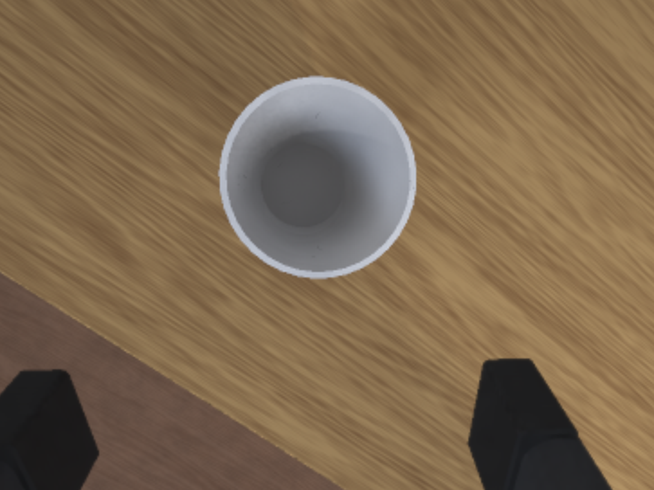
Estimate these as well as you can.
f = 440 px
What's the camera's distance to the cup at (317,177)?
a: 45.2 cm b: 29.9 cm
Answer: b
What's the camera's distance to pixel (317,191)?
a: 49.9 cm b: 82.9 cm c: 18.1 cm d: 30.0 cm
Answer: d
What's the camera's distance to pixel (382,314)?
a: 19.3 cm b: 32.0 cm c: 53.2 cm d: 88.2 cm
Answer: b
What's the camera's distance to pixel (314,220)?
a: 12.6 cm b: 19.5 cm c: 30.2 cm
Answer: c
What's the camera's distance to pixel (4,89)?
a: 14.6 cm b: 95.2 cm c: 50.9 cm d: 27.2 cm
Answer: d
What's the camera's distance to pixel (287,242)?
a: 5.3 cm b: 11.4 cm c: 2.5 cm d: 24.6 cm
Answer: d
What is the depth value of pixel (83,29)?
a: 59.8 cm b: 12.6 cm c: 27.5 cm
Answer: c
